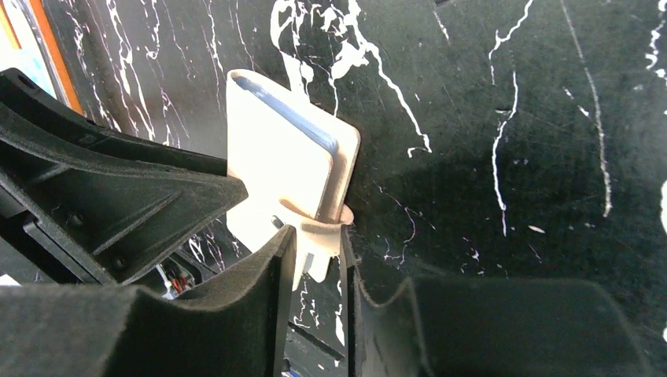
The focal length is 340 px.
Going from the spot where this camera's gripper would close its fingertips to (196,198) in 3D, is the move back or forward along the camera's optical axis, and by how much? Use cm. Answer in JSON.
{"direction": "forward", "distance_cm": 3.0}

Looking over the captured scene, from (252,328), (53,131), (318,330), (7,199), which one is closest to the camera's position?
(252,328)

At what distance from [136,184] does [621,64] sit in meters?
0.18

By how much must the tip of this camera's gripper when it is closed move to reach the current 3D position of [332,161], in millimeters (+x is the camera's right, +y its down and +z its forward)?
(7, -30, -7)

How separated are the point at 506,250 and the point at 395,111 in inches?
2.51

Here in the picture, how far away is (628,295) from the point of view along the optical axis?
0.10 metres

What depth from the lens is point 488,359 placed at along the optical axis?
2.9 centimetres

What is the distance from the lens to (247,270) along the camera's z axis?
0.09 meters

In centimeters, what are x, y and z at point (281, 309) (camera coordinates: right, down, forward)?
(-1.9, 4.2, 12.0)

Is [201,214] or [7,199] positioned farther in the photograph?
[201,214]

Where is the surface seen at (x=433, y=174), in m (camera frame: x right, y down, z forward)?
(0.037, -0.006, 0.127)

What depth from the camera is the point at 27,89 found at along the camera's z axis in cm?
16.0

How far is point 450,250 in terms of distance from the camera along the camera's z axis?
136 millimetres

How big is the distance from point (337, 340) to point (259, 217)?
4.02 inches

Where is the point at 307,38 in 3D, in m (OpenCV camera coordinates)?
(-0.011, -0.063, 0.139)

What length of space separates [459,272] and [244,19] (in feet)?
0.49

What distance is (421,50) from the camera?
110mm

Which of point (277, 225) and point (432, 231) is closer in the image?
point (432, 231)

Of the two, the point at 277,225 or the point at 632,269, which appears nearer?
the point at 632,269

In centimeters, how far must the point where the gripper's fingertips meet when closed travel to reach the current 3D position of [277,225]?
4.1

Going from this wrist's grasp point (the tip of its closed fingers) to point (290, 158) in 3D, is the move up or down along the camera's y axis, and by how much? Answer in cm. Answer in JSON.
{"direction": "up", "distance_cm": 3.3}

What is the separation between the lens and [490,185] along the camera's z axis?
0.11 m

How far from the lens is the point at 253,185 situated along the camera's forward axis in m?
0.19

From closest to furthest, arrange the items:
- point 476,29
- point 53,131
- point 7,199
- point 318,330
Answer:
1. point 476,29
2. point 7,199
3. point 53,131
4. point 318,330

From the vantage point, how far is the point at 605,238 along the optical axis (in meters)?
0.10

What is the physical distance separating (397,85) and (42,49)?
0.41 m
